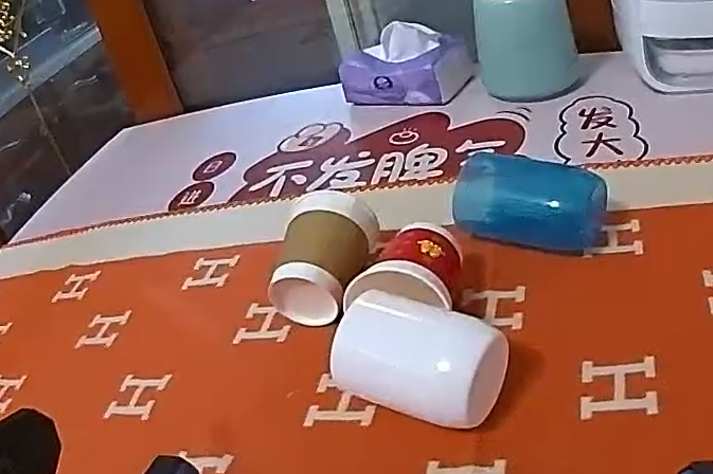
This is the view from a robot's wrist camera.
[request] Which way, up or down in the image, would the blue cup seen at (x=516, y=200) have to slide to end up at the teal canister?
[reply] up
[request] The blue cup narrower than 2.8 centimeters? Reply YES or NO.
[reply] NO
